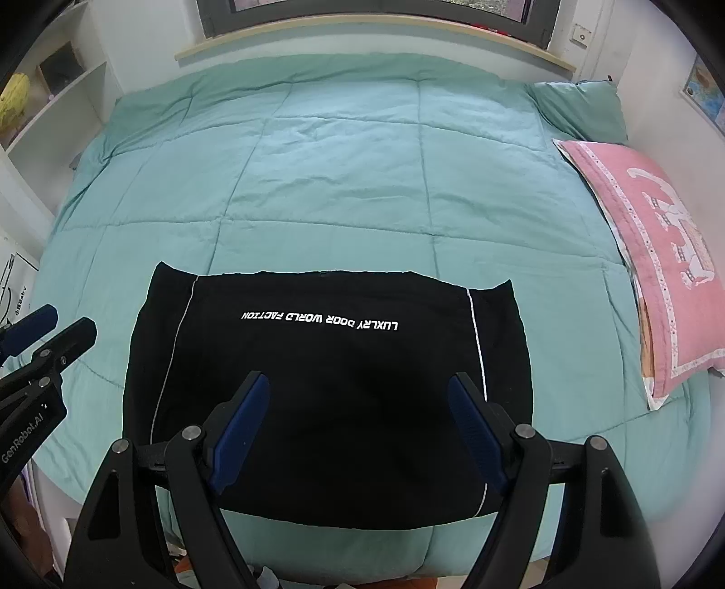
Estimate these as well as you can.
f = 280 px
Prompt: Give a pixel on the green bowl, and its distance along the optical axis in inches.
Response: I can't see the green bowl here.

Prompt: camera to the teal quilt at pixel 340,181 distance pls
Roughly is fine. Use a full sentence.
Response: Measured from the camera, the teal quilt at pixel 340,181 is 20 inches away.

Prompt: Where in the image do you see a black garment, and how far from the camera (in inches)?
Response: 326,385, 13 inches

